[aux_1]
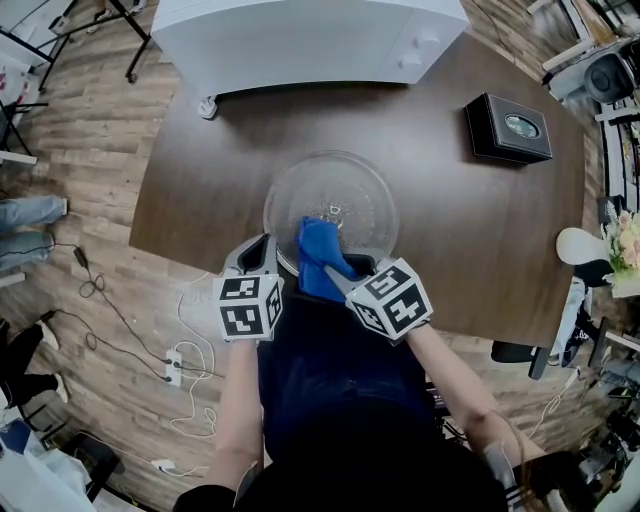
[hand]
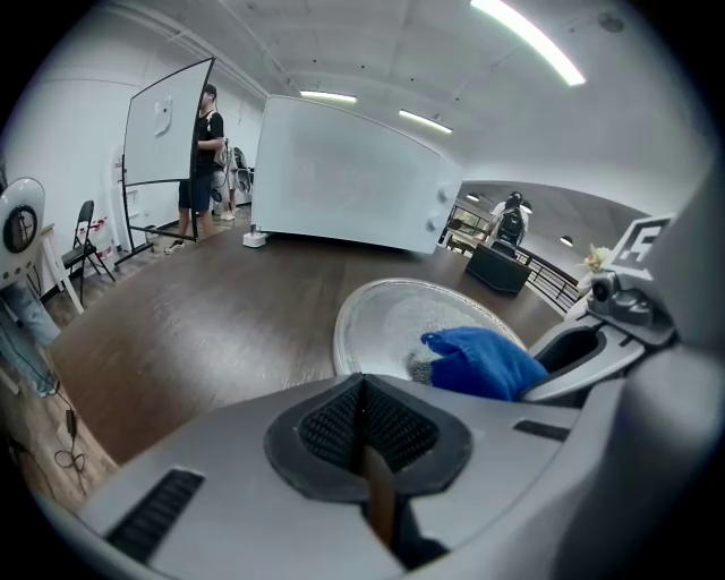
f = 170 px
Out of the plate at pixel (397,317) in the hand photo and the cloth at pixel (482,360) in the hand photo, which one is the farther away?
I think the plate.
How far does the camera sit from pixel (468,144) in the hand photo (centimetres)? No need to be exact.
Somewhere near 345 centimeters.
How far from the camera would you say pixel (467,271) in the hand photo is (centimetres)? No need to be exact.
The camera is 48 centimeters from pixel (467,271) in the hand photo.
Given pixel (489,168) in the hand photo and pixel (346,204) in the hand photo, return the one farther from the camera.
Pixel (489,168) in the hand photo lies farther out.
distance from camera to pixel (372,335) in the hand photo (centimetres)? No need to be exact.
Close to 16 centimeters.
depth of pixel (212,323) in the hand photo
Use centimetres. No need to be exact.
12 centimeters, roughly.
